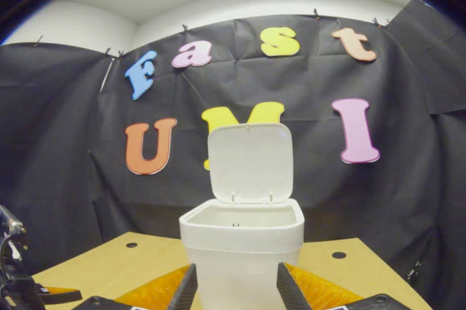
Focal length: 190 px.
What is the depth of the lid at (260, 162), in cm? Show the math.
Physical span ≈ 19.6 cm
Opposite edges: (209, 165), (292, 161)
Apparent span = √((292 - 209)² + (165 - 161)²) = 83 px
Depth = focal length × physical span / apparent span = 190 × 19.6 / 83 = 44.9 cm
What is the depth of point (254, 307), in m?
0.291
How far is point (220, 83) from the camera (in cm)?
79.6
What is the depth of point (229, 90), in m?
0.790
